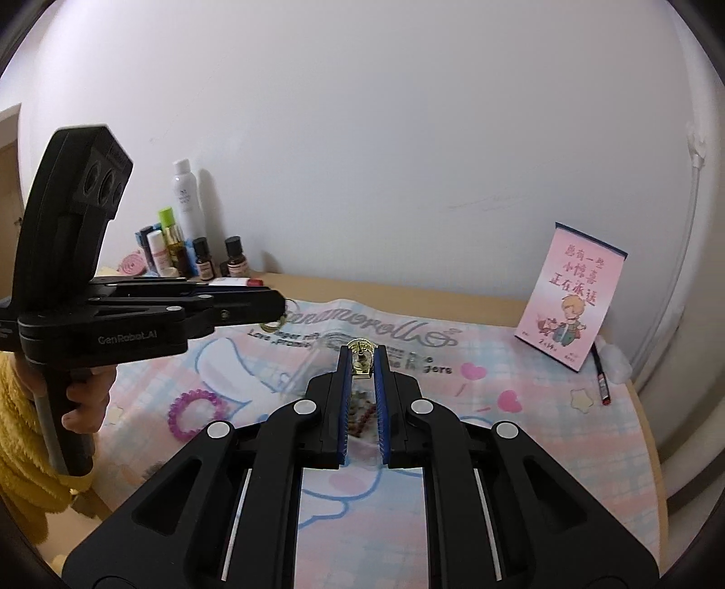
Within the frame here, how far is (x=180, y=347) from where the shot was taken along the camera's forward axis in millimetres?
93

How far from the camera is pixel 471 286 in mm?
438

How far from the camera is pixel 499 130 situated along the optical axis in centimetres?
31.4

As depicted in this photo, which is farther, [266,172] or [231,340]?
[266,172]

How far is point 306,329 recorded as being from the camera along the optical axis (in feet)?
1.199

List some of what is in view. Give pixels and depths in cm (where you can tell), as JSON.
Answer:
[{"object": "pink card box", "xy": [571, 295], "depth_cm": 25.9}, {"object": "hoop", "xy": [272, 327]}, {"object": "yellow sleeve", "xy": [26, 438]}, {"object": "purple bead bracelet", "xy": [197, 410]}, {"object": "pen", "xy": [601, 378]}]

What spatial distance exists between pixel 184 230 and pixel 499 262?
0.580 metres

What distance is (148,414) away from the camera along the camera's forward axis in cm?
22.4

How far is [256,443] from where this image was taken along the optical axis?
0.066m

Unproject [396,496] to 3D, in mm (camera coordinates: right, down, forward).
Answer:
(28, 170, 177)

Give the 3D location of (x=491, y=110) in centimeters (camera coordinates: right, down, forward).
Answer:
(18.2, -24.7, 30.3)

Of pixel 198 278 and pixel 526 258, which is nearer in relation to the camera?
pixel 526 258

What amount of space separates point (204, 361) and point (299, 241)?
26.9 cm

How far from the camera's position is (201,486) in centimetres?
4.3

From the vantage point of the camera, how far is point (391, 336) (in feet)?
1.152

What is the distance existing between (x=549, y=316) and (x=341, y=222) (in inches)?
13.42

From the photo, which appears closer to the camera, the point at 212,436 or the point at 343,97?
the point at 212,436

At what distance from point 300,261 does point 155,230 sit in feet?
1.091
